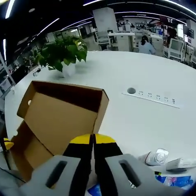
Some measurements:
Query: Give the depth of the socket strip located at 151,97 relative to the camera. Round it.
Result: Approx. 32 cm
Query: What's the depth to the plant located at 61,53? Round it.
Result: Approx. 43 cm
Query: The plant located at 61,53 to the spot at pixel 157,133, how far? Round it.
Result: Approx. 60 cm
